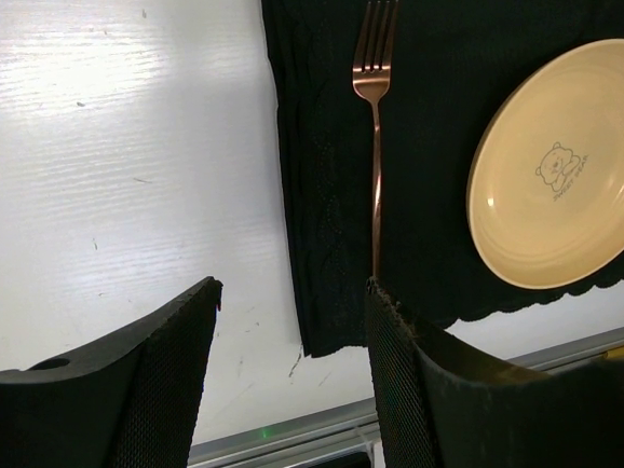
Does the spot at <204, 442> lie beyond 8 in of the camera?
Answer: yes
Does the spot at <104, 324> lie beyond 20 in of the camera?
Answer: no
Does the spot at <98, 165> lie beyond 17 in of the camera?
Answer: no
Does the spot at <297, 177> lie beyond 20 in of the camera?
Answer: no
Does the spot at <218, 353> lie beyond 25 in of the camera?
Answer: no
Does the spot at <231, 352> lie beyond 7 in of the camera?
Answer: yes
